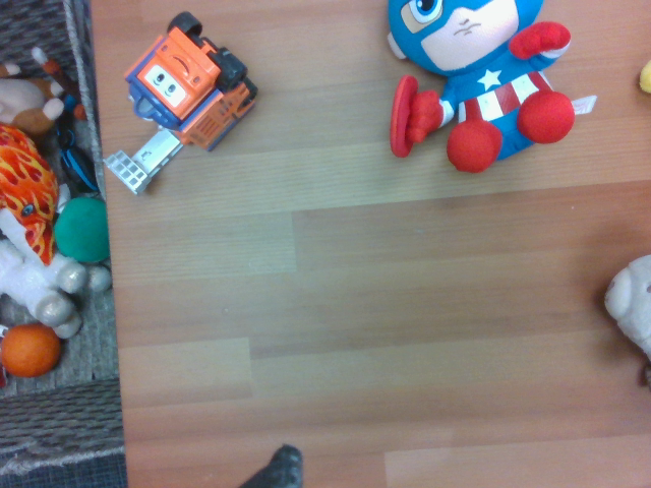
If you stretched a string from the surface at column 390, row 308 straight to the surface at column 2, row 157, how long would it be in cm? Leave out the unit.
46.3

which of the surface at column 158, row 262 and the surface at column 2, row 157 does the camera see from farther away
surface at column 2, row 157

Camera distance of the surface at column 466, row 295 in cm? Leave out the unit.
45.2

Compute the norm of the vector from the surface at column 519, row 344 to the surface at column 466, row 295. Measure in cm. Leave out the unit.
5.2

So how far away from us is the surface at column 390, row 308 in this picture in cm? Leave out the unit.
45.1

Tell me the distance between the camera and the surface at column 519, row 344. Measure in cm. Leave out the unit.
45.1

